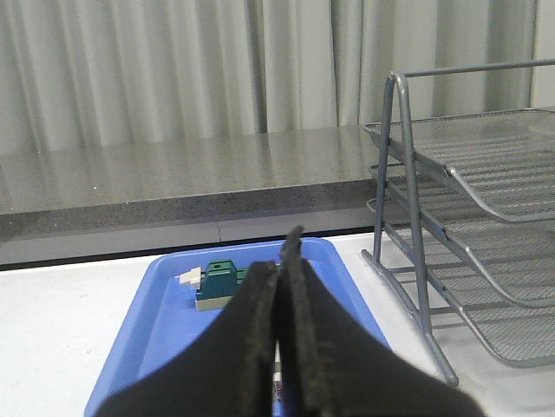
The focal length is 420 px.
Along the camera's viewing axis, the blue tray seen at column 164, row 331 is 0.490 m out.
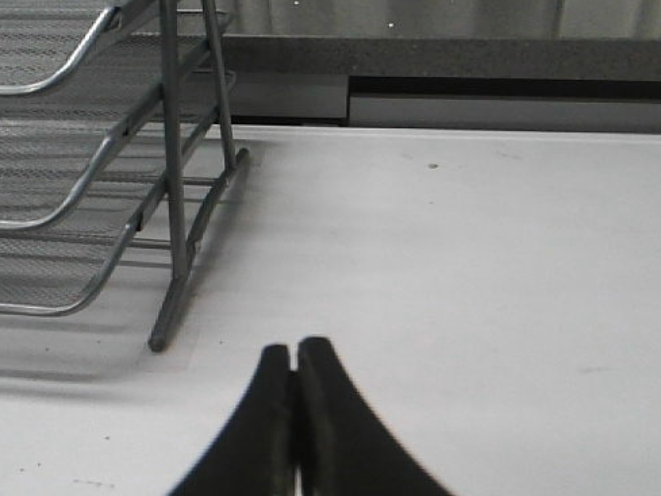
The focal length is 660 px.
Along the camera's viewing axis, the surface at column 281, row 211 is 0.535 m out.
